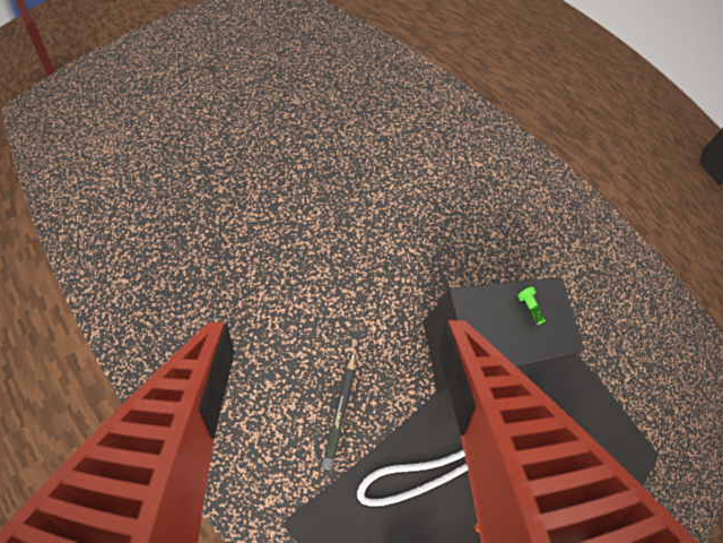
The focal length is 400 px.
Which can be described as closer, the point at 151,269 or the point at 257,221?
the point at 151,269

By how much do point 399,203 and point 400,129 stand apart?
127 millimetres

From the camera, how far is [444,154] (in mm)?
507

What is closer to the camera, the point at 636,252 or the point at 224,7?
the point at 636,252

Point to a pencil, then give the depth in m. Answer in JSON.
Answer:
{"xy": [339, 415], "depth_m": 0.336}

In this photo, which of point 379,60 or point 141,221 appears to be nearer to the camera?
point 141,221

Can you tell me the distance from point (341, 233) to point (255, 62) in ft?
1.122

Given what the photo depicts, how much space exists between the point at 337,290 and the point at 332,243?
5.4 cm

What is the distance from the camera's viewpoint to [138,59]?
1.765 feet

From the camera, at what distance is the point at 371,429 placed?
342 mm

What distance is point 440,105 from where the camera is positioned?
554 mm

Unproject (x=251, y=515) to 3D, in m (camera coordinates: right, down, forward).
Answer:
(-0.093, 0.210, 0.292)

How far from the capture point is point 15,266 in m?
1.258

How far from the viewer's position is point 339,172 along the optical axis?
0.468 m

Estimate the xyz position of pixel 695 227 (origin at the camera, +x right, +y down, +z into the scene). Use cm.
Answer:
(213.8, -27.5, 192.9)

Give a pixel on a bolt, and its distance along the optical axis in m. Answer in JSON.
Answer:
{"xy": [531, 303], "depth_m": 0.313}

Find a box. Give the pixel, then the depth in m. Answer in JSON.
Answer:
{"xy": [510, 324], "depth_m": 0.314}

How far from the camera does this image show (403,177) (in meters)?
0.478

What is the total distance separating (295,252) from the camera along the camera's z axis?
16.21 inches

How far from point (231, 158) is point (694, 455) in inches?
28.07
